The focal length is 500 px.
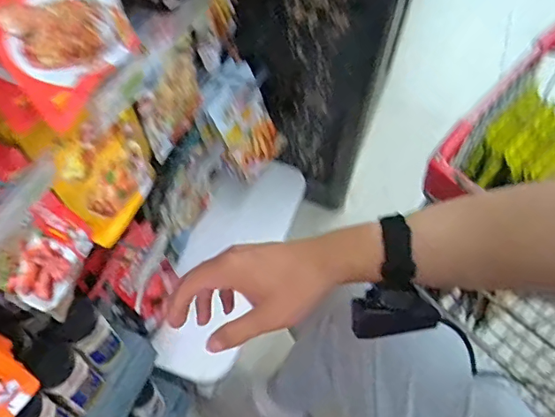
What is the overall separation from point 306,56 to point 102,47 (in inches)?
22.10

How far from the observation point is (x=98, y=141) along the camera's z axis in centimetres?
61.9

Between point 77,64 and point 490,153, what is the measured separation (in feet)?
1.675

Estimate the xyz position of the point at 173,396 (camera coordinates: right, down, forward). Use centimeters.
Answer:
(-18.9, 34.3, 90.9)

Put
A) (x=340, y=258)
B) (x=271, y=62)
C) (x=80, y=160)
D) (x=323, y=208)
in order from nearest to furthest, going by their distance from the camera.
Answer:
(x=340, y=258), (x=80, y=160), (x=271, y=62), (x=323, y=208)

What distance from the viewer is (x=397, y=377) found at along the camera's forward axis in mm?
559

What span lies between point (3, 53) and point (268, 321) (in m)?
0.318

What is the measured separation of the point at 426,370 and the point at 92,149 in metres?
0.469

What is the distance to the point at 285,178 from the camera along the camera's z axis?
1219mm

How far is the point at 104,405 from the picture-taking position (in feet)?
2.272

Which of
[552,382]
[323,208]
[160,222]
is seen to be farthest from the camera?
[323,208]

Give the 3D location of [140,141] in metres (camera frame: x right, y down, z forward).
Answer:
(-0.194, -0.095, 0.707)

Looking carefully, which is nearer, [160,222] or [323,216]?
[160,222]

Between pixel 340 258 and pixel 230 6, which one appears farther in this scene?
pixel 230 6

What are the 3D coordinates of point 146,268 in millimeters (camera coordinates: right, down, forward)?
(-199, 90, 755)

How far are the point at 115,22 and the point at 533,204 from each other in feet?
1.446

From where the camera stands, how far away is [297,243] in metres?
0.422

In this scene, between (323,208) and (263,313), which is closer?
(263,313)

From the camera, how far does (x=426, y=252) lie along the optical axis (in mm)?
405

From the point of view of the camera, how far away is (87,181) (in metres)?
0.622

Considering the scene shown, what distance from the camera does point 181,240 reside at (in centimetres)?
100.1

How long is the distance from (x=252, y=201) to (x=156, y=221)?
30.3 cm

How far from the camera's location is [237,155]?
3.414ft
